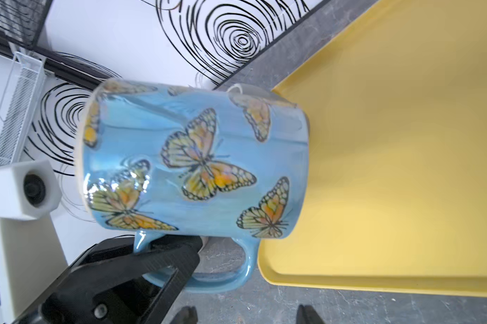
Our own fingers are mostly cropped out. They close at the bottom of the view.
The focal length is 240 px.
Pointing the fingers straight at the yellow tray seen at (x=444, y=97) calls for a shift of 16.6cm to the right and 6.0cm up.
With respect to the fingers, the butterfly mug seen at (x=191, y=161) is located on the left.
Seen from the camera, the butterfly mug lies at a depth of 11.5cm.
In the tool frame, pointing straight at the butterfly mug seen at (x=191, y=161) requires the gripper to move up.
